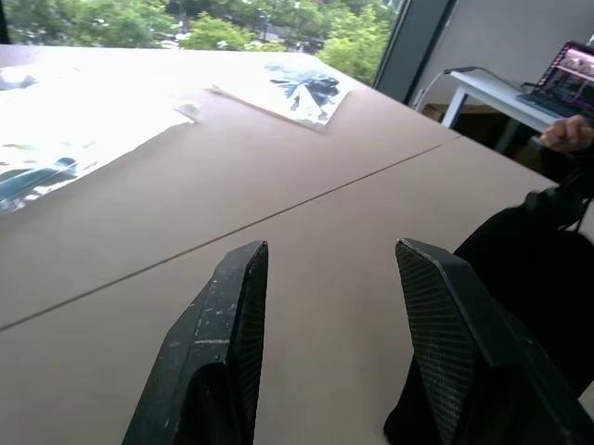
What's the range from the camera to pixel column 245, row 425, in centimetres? Somewhere near 6.7 centimetres.
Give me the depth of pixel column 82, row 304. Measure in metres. Somewhere near 0.200 metres.
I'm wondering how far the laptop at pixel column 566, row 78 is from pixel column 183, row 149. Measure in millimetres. 1561 millimetres or so.
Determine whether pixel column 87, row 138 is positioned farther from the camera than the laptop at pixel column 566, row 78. Nope.
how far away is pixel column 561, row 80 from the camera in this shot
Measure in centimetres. I'd estimate 135.6 centimetres.
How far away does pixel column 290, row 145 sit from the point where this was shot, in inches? It's about 16.7 inches away.
